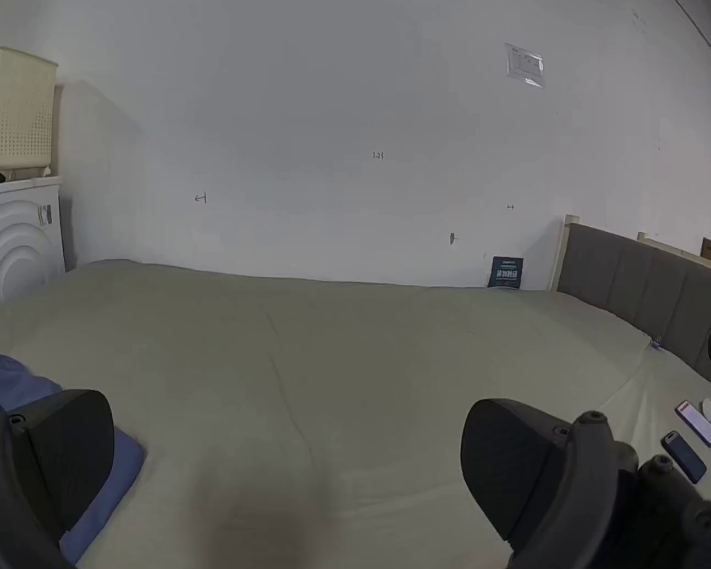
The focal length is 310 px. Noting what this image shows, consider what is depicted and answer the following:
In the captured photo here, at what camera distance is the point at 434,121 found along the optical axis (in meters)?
1.065

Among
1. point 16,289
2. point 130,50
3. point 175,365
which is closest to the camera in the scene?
point 175,365

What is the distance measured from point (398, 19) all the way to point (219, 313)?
4.011 ft

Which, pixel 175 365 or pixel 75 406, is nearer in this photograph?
pixel 75 406

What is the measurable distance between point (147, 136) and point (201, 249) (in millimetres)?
494

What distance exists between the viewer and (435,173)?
1129mm

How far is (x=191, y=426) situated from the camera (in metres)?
0.387

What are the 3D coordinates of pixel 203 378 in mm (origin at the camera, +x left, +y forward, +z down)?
(262, 495, 175)

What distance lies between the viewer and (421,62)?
0.980m

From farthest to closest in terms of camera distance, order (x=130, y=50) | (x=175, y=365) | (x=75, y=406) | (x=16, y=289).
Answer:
(x=130, y=50) → (x=16, y=289) → (x=175, y=365) → (x=75, y=406)

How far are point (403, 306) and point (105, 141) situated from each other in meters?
1.276

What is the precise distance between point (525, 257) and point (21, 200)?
2009 millimetres

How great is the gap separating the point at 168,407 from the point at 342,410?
0.280 meters

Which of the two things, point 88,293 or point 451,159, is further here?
point 451,159

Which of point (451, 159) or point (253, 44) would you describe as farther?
point (451, 159)

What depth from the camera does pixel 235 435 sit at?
1.301 feet

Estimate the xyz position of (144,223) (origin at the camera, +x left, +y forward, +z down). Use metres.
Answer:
(0.808, 0.995, -0.228)

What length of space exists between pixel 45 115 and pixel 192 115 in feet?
2.135

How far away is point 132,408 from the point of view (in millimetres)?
378

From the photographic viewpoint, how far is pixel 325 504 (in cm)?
32.2

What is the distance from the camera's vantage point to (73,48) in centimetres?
66.1

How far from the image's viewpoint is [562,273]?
1.266m

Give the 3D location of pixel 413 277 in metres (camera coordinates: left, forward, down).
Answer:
(-0.233, 1.248, -0.025)
